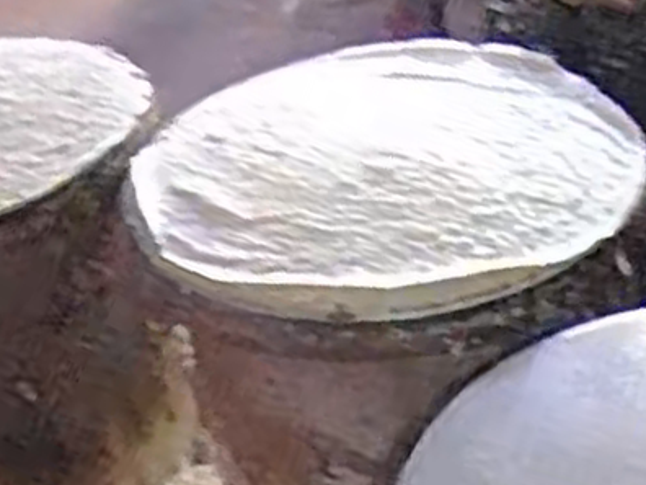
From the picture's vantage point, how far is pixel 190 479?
3.870 ft

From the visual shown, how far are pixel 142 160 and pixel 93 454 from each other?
30.8 centimetres

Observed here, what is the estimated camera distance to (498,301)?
749 mm

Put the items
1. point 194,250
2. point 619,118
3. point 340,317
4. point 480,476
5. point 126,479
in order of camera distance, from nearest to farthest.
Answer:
1. point 480,476
2. point 340,317
3. point 194,250
4. point 619,118
5. point 126,479

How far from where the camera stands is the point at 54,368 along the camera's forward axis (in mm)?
1040

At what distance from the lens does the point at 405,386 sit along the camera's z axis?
77.0cm

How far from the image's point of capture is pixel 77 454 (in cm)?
109.0

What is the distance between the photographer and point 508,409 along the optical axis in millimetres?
662

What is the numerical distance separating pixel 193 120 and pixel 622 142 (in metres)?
0.367

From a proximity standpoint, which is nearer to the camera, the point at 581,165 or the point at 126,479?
the point at 581,165

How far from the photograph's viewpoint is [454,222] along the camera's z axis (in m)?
0.818

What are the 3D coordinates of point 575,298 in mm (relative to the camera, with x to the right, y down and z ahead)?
(171, 37, 774)

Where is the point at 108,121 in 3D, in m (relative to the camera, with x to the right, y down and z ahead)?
(-0.191, -0.108, 1.033)

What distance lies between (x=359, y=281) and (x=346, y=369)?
2.34 inches

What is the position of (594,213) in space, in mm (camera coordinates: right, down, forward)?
(193, -21, 808)

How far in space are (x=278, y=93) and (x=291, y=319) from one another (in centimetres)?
32.4

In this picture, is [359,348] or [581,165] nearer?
[359,348]

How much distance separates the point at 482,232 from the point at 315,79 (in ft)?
0.976

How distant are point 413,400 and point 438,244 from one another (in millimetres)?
109

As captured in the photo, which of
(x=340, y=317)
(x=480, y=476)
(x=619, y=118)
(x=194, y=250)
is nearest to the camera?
(x=480, y=476)

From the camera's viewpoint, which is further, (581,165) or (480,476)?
(581,165)

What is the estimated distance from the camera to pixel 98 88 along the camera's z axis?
1.086 meters

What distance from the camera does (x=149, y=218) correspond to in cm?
87.7
